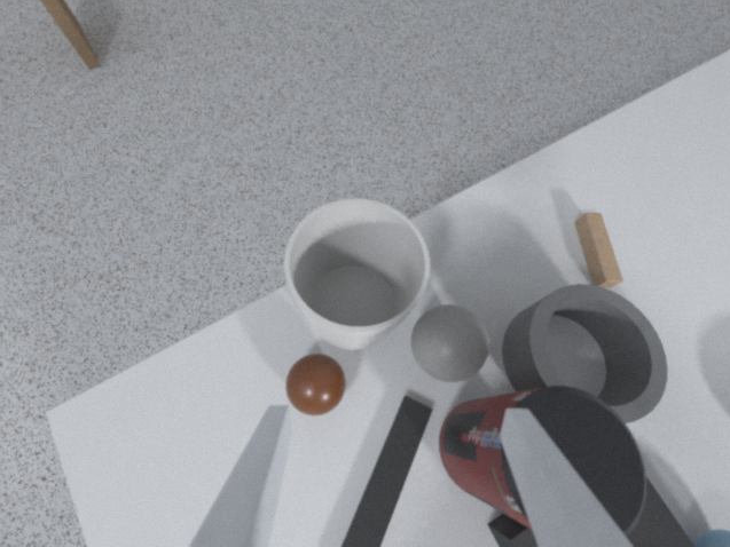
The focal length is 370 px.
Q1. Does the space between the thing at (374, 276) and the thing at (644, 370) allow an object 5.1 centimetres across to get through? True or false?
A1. true

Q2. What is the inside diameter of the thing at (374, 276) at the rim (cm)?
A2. approximately 8.2 centimetres

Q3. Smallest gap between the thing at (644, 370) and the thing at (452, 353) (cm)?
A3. approximately 2.4 centimetres

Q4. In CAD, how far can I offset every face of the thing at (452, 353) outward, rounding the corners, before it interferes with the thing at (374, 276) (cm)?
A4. approximately 1.1 centimetres

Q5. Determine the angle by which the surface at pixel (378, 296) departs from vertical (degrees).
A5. approximately 90°

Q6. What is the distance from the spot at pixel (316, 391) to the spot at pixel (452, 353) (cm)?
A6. approximately 9.3 centimetres

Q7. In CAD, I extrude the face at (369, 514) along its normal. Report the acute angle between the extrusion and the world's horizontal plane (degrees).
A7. approximately 90°

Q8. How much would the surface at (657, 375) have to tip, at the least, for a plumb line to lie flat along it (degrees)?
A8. approximately 88°

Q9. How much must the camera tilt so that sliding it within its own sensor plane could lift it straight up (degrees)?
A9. approximately 68°

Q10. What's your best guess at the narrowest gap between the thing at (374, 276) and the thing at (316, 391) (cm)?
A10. approximately 1.0 centimetres

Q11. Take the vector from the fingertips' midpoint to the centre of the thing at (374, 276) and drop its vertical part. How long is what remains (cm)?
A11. approximately 9.1 centimetres

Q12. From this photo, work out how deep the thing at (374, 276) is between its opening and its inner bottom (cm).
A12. approximately 8.9 centimetres

